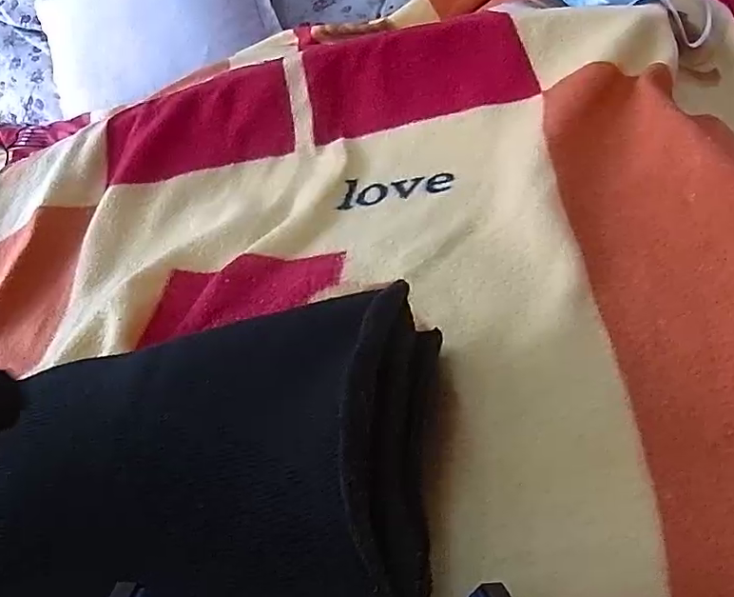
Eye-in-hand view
<question>Camera-to-pixel (610, 58) range? Roughly is fine. Tell me briefly.</question>
<answer>Pixel (610, 58) appears at a camera distance of 27 centimetres.</answer>
<question>Camera-to-pixel (240, 460) range? Roughly is fine. Tell me briefly.</question>
<answer>Pixel (240, 460) appears at a camera distance of 13 centimetres.</answer>
<question>Camera-to-pixel (479, 529) range? Roughly is fine. Tell me briefly.</question>
<answer>Pixel (479, 529) appears at a camera distance of 13 centimetres.</answer>
<question>Camera-to-pixel (223, 299) range? Roughly is fine. Tell me briefly.</question>
<answer>Pixel (223, 299) appears at a camera distance of 23 centimetres.</answer>
